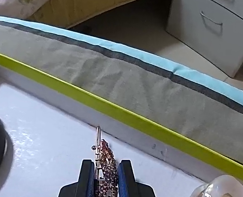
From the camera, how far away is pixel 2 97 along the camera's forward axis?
0.16m

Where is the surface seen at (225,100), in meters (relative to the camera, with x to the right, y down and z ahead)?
(0.088, 0.001, 0.171)

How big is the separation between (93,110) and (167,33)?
0.94 meters

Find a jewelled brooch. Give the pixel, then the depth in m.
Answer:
(107, 186), 0.112 m

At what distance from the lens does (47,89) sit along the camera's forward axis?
0.480ft

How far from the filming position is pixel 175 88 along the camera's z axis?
0.17m

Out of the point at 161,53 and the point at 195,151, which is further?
the point at 161,53

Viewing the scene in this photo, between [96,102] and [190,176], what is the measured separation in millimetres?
77

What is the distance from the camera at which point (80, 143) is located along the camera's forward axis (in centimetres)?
14.3

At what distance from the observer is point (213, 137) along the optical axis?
0.502 feet

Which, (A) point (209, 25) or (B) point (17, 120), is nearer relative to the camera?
(B) point (17, 120)

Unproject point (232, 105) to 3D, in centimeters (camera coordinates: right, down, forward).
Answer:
(9.3, 0.5, 16.9)

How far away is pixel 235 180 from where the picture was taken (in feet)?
0.32

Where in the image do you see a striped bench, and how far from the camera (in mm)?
(140, 72), 181 mm

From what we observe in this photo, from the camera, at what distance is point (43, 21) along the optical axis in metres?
0.54

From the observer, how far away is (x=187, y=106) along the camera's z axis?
16.6 centimetres

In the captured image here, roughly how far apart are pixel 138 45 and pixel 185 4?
27.1 cm
